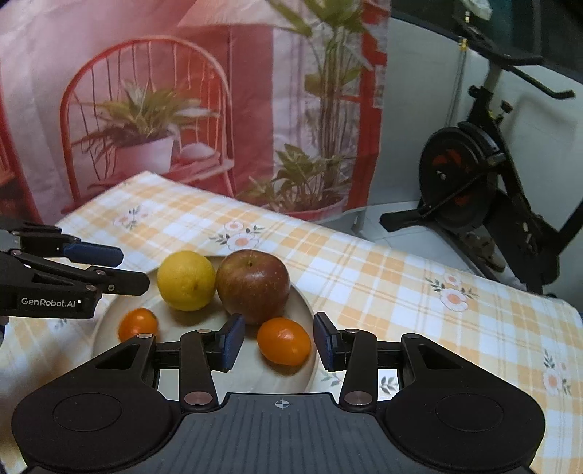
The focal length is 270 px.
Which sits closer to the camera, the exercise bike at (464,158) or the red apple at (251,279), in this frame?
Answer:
It's the red apple.
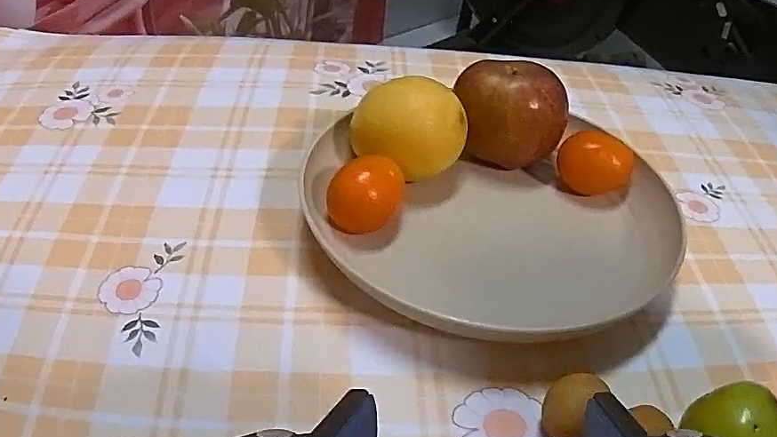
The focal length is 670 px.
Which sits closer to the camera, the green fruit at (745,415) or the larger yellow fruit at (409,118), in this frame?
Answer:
It's the green fruit.
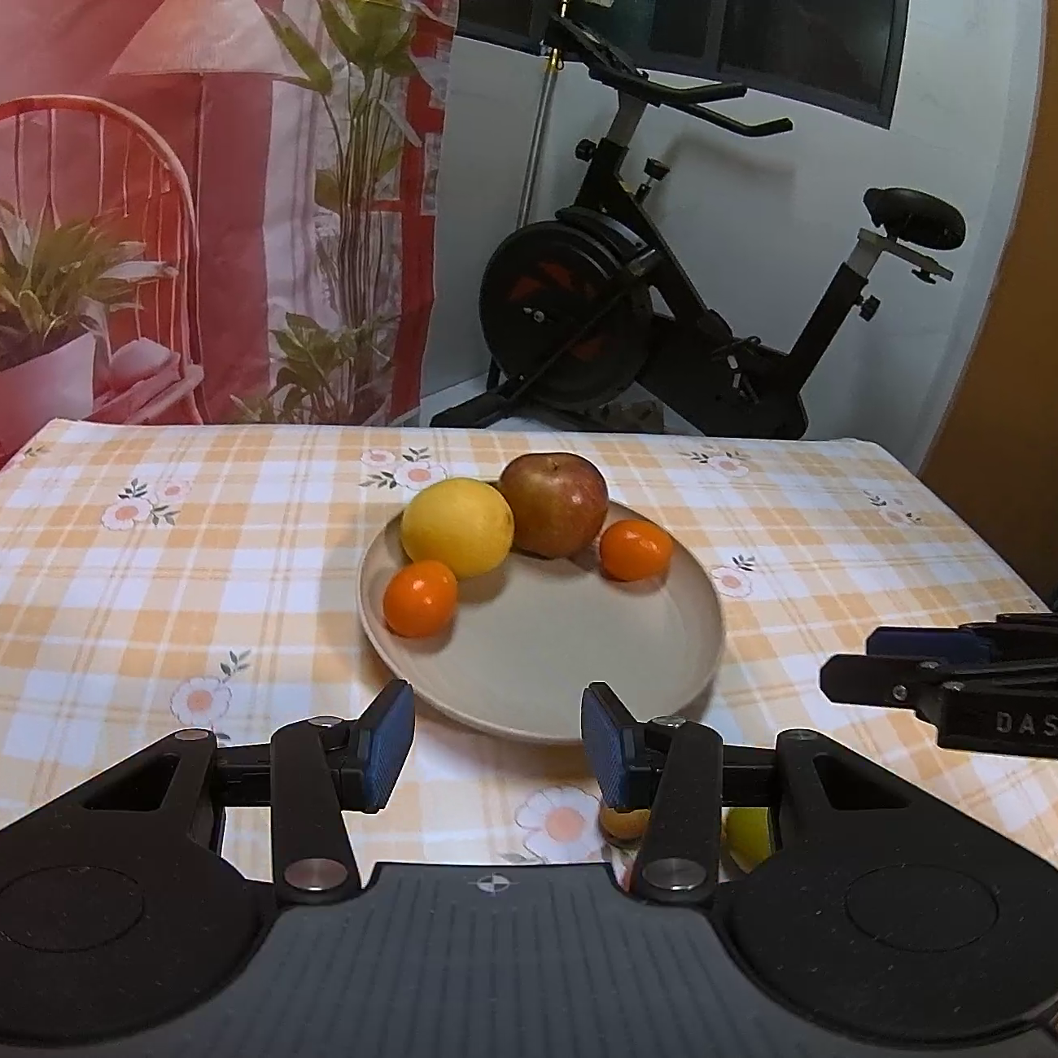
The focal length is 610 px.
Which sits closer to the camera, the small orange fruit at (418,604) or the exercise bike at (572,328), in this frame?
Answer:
It's the small orange fruit.
